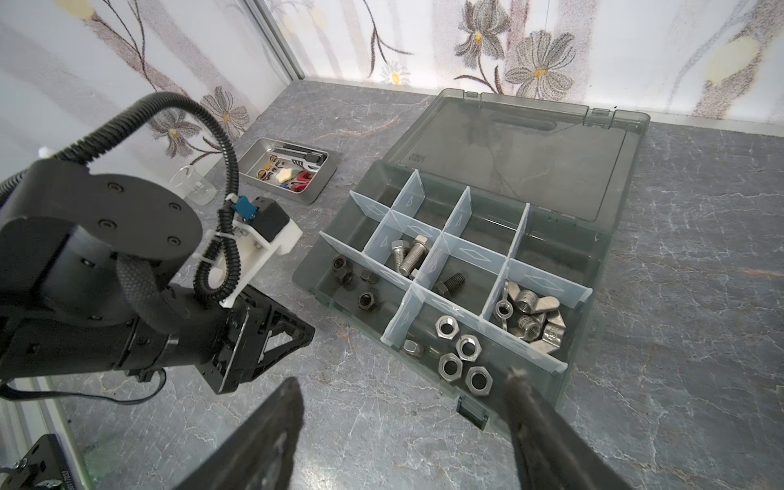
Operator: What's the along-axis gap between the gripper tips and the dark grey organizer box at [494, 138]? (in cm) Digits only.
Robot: 37.5
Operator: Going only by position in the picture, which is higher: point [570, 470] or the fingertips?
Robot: the fingertips
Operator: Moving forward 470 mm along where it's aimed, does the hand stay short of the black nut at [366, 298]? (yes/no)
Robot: no
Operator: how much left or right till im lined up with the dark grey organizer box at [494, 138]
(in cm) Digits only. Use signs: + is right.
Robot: +14.1
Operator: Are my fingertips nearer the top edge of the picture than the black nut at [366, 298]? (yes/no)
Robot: no
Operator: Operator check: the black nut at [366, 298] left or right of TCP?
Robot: left
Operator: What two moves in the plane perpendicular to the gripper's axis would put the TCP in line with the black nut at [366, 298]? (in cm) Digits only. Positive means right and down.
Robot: (-4.2, +13.0)
